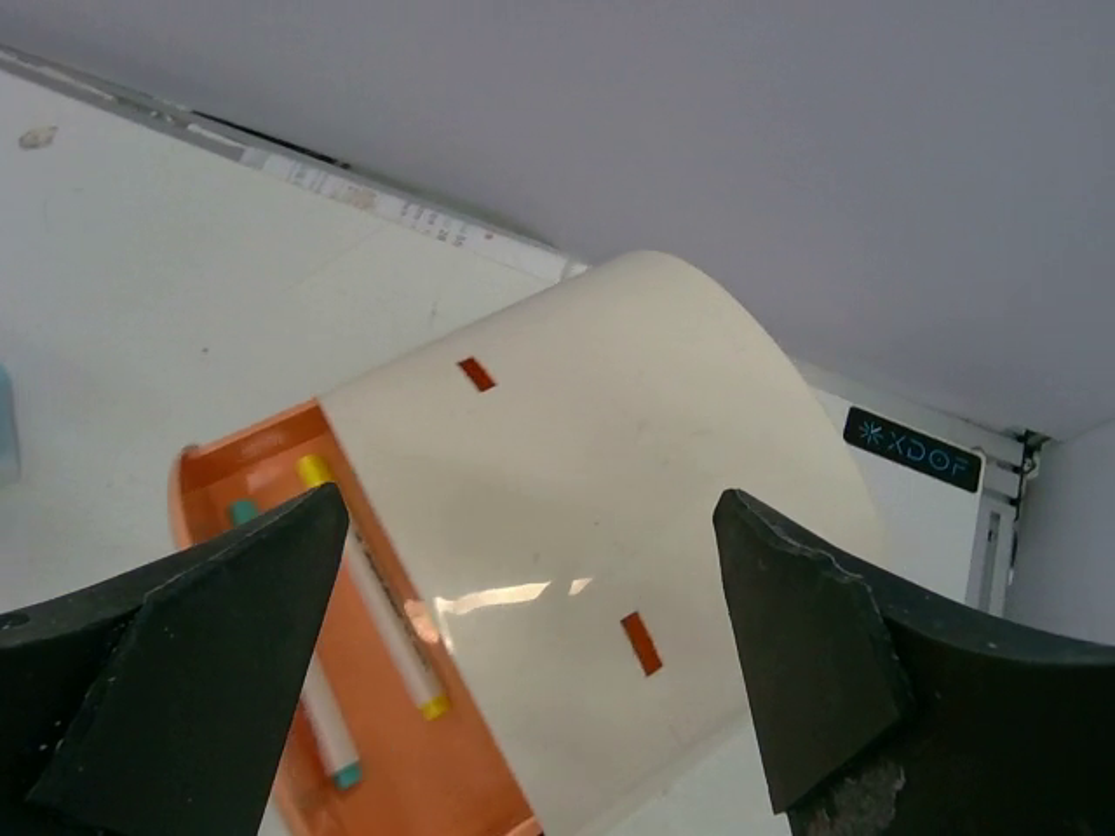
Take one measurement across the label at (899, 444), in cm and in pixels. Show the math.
Real size ≈ 11.3 cm
Endpoints: (844, 422), (979, 476)
Size in the image = √((979 − 844)² + (476 − 422)²) = 145 px
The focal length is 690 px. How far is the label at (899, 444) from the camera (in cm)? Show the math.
Depth = focal length × real size ÷ size in the image = 690 × 11.3 ÷ 145 = 53.8 cm
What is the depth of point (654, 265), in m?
0.309
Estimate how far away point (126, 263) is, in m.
0.537
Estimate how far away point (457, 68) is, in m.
0.469
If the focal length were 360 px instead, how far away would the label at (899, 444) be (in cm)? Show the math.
Depth = focal length × real size ÷ size in the image = 360 × 11.3 ÷ 145 = 28.1 cm
